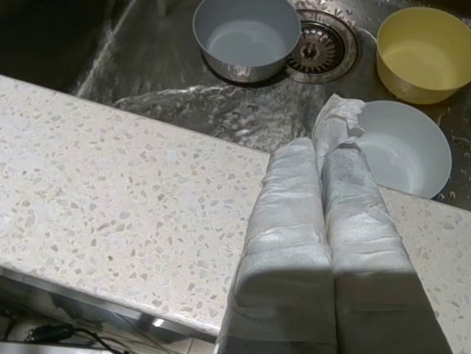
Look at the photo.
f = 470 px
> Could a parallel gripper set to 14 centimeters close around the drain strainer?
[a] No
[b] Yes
b
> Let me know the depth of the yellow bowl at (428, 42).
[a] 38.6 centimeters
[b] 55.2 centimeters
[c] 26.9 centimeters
b
